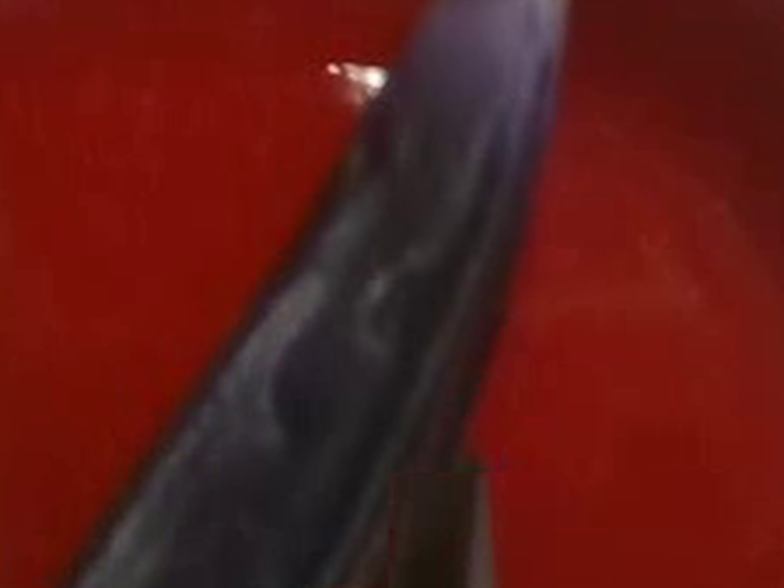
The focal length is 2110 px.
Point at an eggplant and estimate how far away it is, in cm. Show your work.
Position in the image: (243, 537)
Edge pixels: (260, 292), (467, 417)
Size in pixels = sqrt((467 - 260)^2 + (417 - 292)^2) = 242 px
Real size ≈ 3.5 cm
Depth = focal length * real size / size in pixels = 2110 * 3.5 / 242 = 30.5 cm
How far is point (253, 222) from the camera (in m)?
0.349
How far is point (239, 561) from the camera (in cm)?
27.7
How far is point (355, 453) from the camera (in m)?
0.292
